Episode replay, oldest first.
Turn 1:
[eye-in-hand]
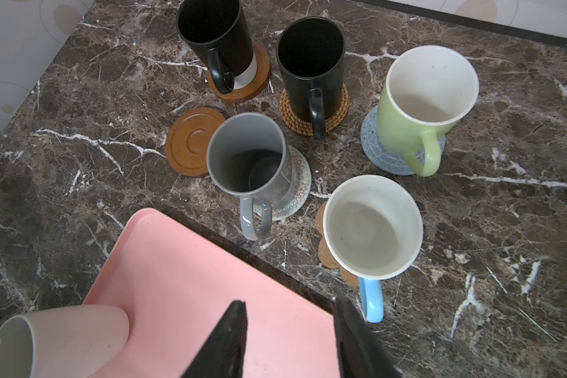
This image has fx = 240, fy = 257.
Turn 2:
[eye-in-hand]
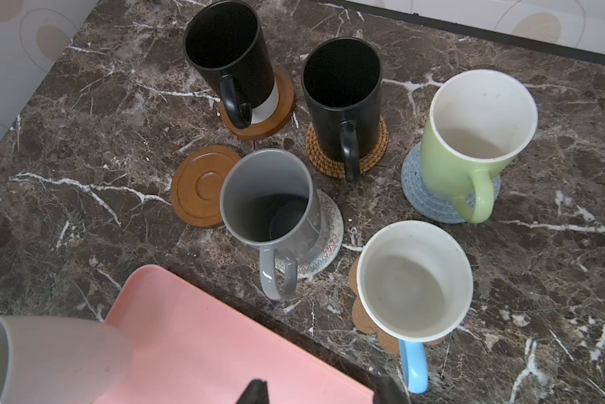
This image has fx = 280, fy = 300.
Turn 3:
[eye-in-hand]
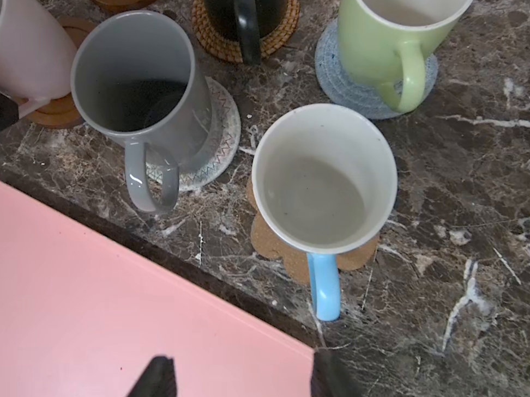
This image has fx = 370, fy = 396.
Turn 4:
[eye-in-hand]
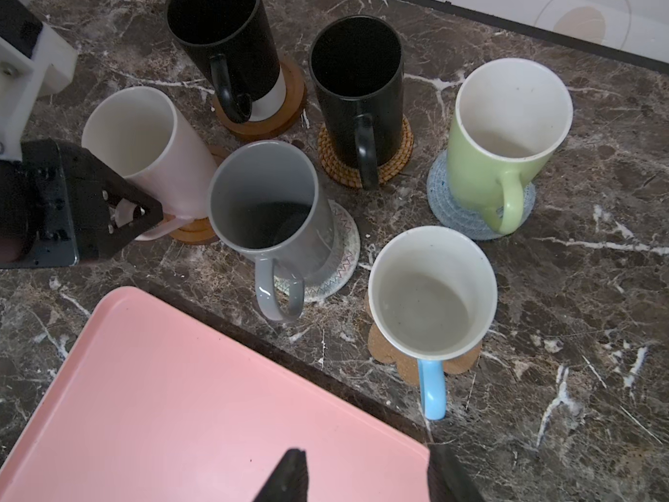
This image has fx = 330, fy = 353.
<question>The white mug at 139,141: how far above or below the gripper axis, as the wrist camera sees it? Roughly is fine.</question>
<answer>up: 59 millimeters</answer>
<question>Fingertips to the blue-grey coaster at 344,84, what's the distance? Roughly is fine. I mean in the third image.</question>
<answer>~284 millimeters</answer>
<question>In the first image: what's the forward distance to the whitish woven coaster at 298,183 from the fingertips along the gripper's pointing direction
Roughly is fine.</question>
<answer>~230 millimeters</answer>
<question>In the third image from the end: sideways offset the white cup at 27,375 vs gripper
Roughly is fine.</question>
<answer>left: 204 millimeters</answer>
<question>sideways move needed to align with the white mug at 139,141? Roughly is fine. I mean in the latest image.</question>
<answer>left: 208 millimeters</answer>
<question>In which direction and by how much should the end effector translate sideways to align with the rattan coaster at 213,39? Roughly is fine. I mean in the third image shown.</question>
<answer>left: 26 millimeters</answer>
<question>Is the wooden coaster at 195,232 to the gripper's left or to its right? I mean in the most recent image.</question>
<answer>left</answer>
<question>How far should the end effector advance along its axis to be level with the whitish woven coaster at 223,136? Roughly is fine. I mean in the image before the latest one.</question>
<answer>~248 millimeters</answer>
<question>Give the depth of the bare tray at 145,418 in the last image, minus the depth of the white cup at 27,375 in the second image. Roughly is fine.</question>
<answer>117 millimeters</answer>
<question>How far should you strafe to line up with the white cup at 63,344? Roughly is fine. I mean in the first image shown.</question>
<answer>left: 229 millimeters</answer>
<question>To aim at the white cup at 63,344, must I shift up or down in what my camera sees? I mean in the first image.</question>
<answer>down</answer>
